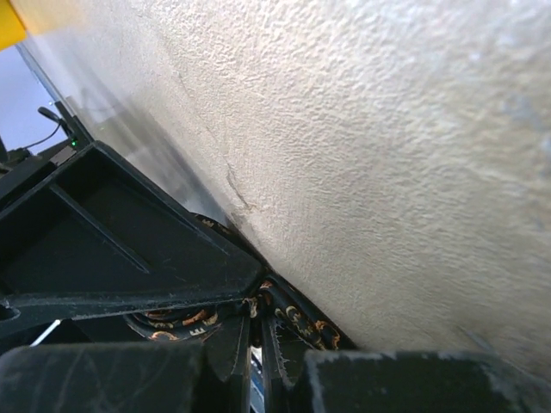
Point 335,218: more than 10 cm from the lens or not?
a: Yes
b: No
Answer:
b
Relative to the camera, is point 70,204 farther off than point 105,326?
a: No
b: Yes
Answer:
a
What is the depth value of point 104,271?
a: 12.5 cm
b: 21.4 cm
Answer:
a
Is it point 527,231 or point 275,345 that's farther from the camera?
a: point 275,345
b: point 527,231
Answer:
a
